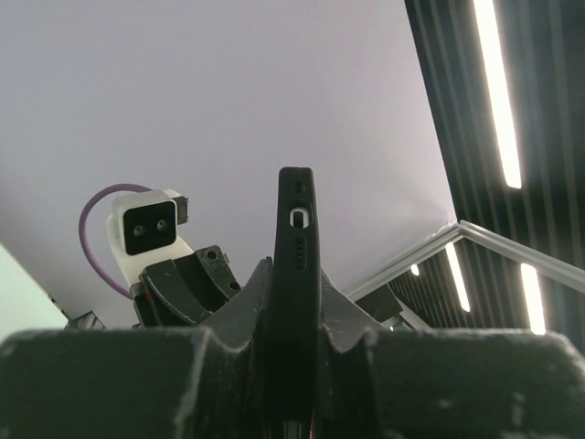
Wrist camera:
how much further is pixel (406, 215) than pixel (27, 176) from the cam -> Around 29.2 centimeters, I think.
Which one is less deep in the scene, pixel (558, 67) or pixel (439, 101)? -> Pixel (558, 67) is closer to the camera.
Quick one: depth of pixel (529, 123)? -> I'd say 194.7 centimeters.
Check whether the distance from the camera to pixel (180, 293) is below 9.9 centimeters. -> No
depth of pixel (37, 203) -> Close to 67.6 centimeters.
